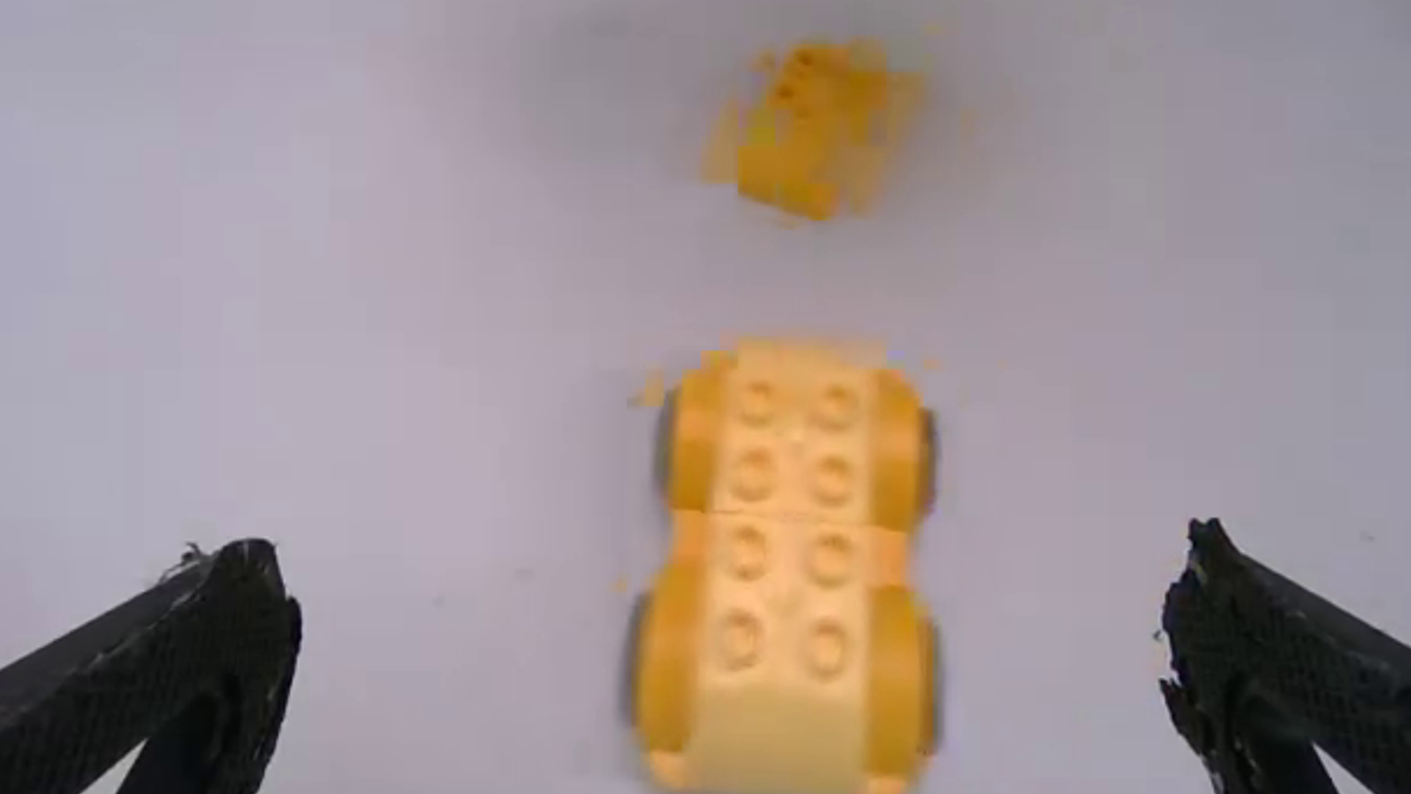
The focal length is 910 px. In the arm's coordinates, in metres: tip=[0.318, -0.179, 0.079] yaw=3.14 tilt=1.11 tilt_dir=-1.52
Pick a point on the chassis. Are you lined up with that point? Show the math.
Chassis: pixel (792, 595)
Where the gripper would land, going straight down: (772, 740)
Error right in the image ≈ 0.005 m
Error up in the image ≈ 0.023 m
Image right, in the arm's axes = (cos(yaw), sin(yaw)) = (cos(3.14), sin(3.14)) = (-1.000, 0.002)
Image up, in the arm's axes = (-sin(yaw), cos(yaw)) = (-0.002, -1.000)
Move = error right · image right + error up · image up = 0.005 · (-1.000, 0.002) + 0.023 · (-0.002, -1.000) = (-0.005, -0.023) m
Goal = tip + move = (0.318, -0.179) + (-0.005, -0.023) = (0.313, -0.202) m
Length of the move = √((-0.005)² + (-0.023)²) = 0.024 m
Lined up (within 0.02 m)? 0.024 ≥ 0.02, so no
